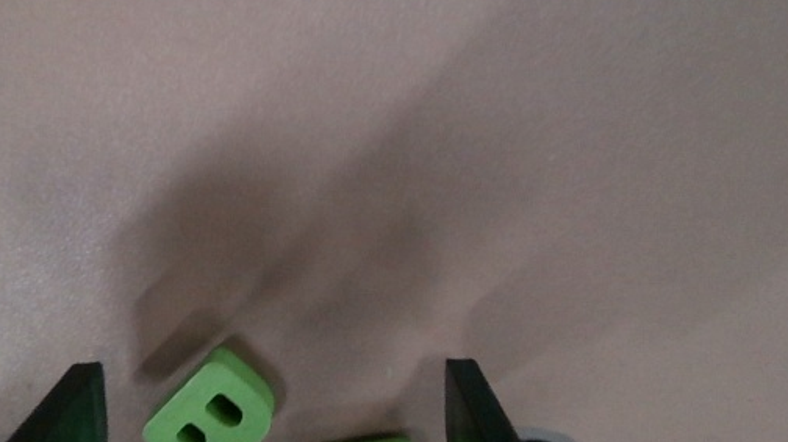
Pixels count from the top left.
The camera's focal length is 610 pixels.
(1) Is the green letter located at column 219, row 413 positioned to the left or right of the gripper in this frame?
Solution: Left, judging by the image.
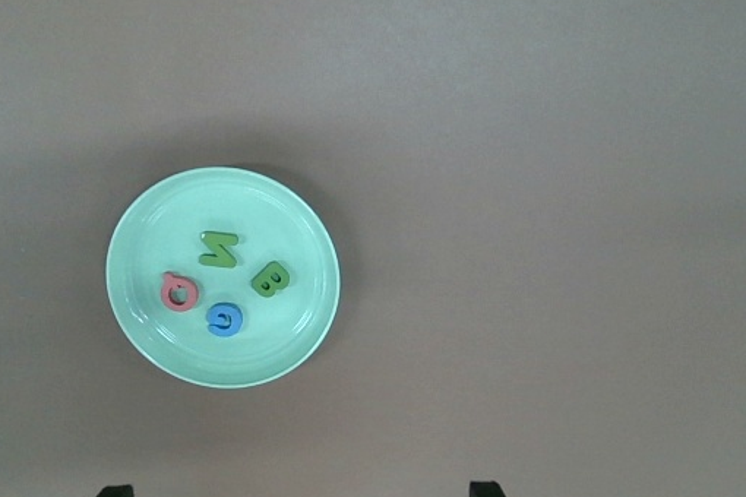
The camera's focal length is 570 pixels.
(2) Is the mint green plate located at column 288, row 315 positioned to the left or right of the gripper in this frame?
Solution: Left, judging by the image.
